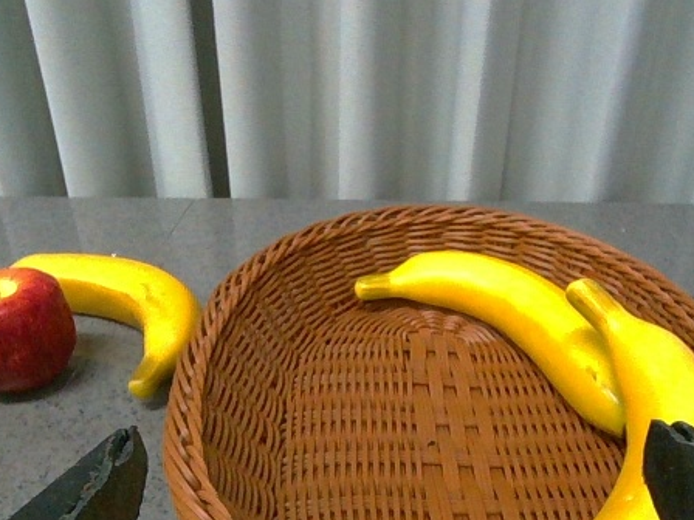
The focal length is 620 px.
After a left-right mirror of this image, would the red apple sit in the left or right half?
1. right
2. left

1

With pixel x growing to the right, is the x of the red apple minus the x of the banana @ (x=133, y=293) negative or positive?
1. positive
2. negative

2

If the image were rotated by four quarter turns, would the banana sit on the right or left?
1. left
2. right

1

